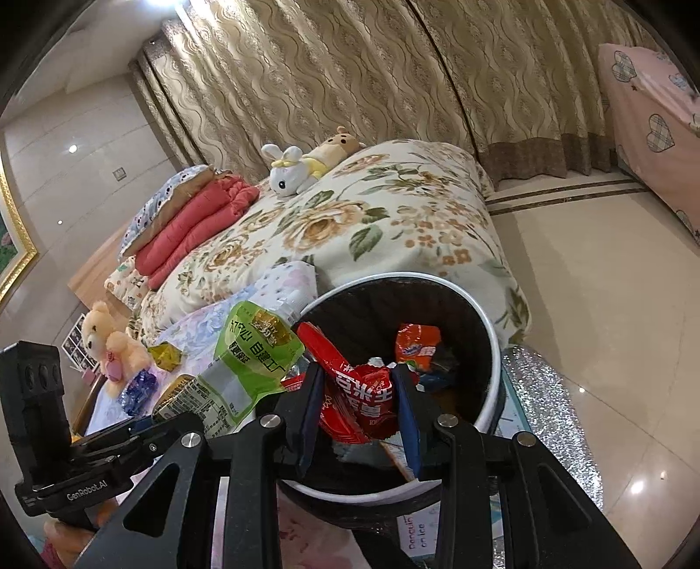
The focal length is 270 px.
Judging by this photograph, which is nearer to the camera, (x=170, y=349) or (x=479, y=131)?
(x=170, y=349)

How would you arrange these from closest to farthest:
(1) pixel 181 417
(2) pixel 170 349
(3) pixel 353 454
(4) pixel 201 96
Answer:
(1) pixel 181 417 → (3) pixel 353 454 → (2) pixel 170 349 → (4) pixel 201 96

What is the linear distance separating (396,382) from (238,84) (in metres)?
1.857

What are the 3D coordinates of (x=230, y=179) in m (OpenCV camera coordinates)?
(-0.570, -0.551, 1.045)

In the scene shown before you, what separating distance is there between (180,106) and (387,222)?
6.304 ft

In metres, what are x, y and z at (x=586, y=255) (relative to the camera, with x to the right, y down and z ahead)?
(0.866, -0.169, 0.729)

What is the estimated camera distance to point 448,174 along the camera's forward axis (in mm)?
628

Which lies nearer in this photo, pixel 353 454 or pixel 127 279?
pixel 353 454

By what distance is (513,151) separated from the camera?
1129 millimetres

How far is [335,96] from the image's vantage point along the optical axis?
1191mm

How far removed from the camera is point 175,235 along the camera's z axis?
87.1cm

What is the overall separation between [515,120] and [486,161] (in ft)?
1.016

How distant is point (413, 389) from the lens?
0.095m

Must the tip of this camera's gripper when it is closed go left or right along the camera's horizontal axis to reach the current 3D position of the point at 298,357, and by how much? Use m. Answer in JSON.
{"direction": "left", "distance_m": 0.039}

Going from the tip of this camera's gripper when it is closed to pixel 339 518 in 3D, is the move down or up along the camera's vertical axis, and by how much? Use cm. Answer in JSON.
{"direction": "down", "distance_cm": 10.2}

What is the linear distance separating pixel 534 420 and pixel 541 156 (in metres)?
1.460

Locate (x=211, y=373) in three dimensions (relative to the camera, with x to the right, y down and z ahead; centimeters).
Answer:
(-9.3, 4.7, 15.3)

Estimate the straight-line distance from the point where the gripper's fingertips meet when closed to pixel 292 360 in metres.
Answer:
0.062

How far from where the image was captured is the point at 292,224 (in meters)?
0.543

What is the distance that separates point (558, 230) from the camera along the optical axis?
88.5 cm

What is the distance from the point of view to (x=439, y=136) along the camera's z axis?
1.202 meters

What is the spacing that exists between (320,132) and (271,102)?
0.373 m

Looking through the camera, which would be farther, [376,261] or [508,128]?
[508,128]

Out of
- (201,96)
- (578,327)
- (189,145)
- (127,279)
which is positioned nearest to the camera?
(578,327)

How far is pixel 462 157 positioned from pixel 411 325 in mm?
905

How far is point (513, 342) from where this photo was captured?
0.413m

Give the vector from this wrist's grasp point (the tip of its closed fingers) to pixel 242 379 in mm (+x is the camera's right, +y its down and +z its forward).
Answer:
(-76, 16, 33)
